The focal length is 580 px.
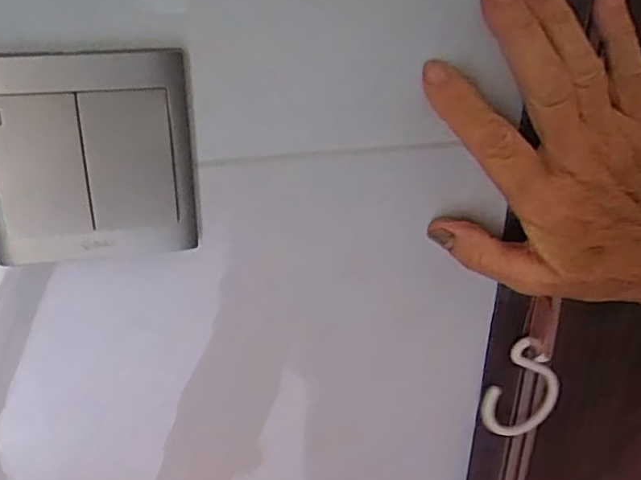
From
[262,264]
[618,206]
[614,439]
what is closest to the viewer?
[618,206]

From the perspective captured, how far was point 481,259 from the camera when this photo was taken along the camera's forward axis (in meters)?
0.287

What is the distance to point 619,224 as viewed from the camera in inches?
10.96

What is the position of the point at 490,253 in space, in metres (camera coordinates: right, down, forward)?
(0.081, 0.007, 0.286)

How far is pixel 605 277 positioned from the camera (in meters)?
0.284

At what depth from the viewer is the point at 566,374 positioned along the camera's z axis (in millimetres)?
390

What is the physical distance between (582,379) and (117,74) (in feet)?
1.103

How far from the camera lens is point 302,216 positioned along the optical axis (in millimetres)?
569

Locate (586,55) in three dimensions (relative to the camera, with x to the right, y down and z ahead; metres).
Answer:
(0.113, -0.079, 0.262)

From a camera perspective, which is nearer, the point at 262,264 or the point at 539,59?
the point at 539,59

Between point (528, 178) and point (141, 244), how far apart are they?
17.4 centimetres

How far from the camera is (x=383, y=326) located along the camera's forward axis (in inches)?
26.83

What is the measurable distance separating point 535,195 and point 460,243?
4.1 cm

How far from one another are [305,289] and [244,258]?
0.083 meters

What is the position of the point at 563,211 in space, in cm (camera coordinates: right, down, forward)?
(10.8, -1.2, 27.0)

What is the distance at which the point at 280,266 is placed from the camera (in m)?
0.609

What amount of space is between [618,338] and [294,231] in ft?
0.994

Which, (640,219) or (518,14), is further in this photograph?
(640,219)

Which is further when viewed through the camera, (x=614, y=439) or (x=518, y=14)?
(x=614, y=439)

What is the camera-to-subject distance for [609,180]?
27.7 cm

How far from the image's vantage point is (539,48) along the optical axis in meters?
0.251

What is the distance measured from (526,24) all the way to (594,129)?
0.059m

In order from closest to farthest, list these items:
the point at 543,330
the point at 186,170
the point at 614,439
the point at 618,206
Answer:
the point at 186,170
the point at 618,206
the point at 543,330
the point at 614,439
